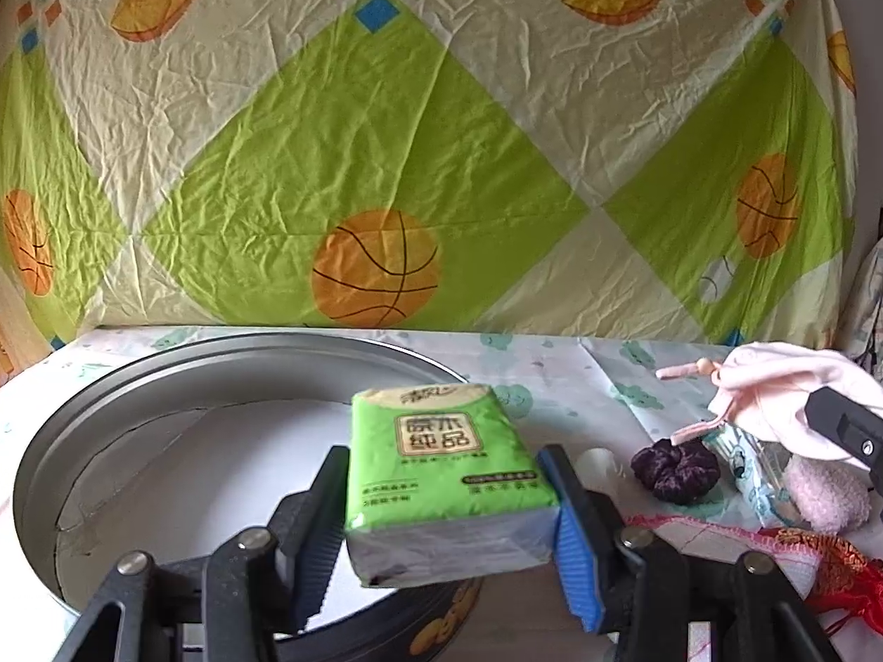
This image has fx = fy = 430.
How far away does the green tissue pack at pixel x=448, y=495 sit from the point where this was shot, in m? Estimated at 0.091 m.
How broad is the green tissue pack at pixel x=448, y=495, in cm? Probably around 4.6 cm.
